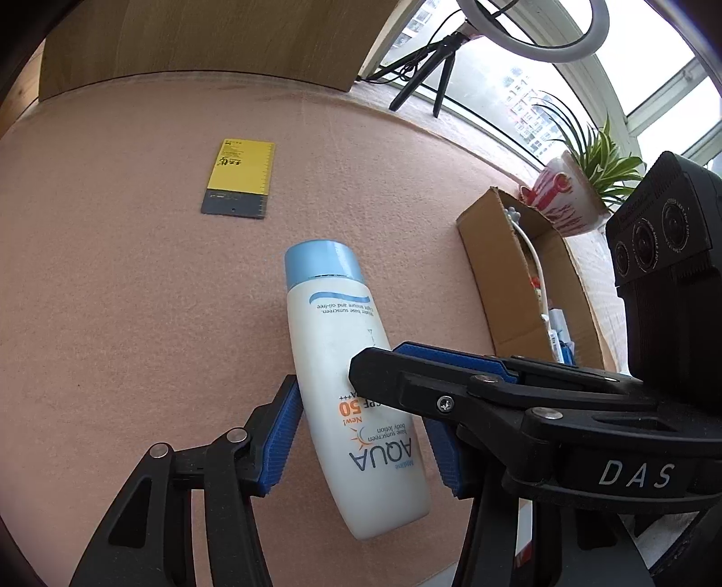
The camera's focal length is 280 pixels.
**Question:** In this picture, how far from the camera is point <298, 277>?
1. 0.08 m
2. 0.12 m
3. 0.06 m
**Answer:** 2. 0.12 m

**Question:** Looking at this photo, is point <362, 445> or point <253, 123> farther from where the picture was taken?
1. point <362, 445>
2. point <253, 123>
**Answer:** 2. point <253, 123>

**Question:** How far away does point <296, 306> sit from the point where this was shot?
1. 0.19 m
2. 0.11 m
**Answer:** 2. 0.11 m

